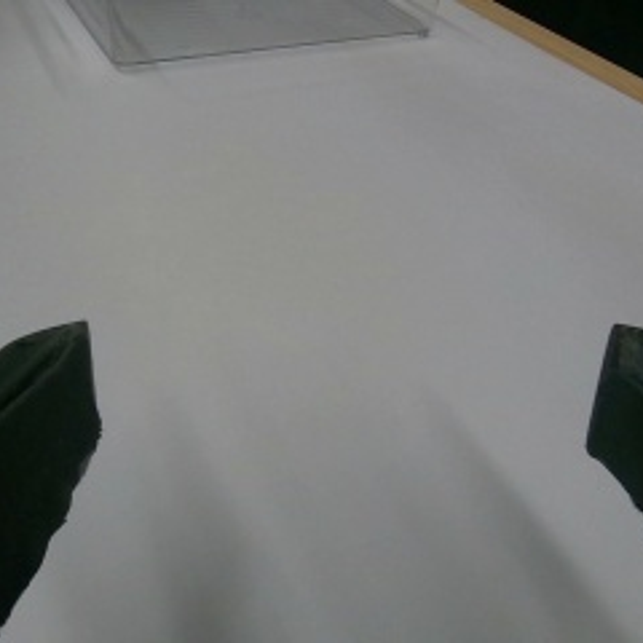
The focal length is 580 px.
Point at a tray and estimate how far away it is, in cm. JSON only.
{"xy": [253, 28], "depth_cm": 42.9}
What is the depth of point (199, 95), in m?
0.35
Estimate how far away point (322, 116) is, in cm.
34.5
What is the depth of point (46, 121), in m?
0.32
